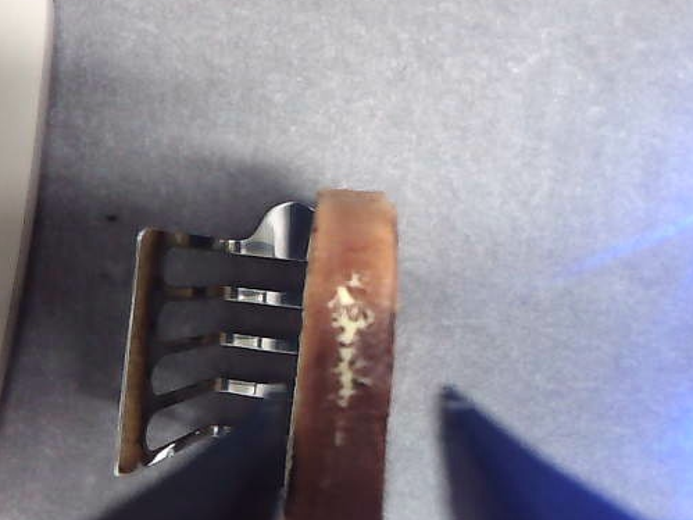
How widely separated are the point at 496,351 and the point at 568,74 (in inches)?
4.48

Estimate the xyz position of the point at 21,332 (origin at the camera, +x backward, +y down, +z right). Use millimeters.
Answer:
(-271, 31, -137)

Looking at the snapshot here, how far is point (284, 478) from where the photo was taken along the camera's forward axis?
0.121 metres

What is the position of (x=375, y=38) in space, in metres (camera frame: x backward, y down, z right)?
(-0.258, -0.089, 0.012)

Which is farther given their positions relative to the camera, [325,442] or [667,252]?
[667,252]

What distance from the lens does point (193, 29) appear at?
265 mm

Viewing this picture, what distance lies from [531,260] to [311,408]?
0.160 meters

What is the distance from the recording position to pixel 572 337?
251 mm

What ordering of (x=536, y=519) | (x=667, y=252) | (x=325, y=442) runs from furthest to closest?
(x=667, y=252) > (x=325, y=442) > (x=536, y=519)

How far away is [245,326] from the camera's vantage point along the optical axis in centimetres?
26.1

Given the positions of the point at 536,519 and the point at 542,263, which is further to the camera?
the point at 542,263

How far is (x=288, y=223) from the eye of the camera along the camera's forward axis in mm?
259

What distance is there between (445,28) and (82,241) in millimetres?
173

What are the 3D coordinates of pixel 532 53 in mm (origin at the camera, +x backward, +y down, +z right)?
(-253, -82, 74)

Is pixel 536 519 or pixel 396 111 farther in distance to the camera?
pixel 396 111

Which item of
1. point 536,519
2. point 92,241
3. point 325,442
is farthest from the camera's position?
point 92,241

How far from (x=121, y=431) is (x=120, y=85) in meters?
0.143

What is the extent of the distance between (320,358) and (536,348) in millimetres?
157

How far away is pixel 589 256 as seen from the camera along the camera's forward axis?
250 mm

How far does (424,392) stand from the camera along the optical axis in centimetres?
25.6

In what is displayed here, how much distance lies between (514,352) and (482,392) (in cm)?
2.1

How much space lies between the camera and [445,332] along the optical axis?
25.5 centimetres

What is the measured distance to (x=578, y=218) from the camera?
0.251 metres
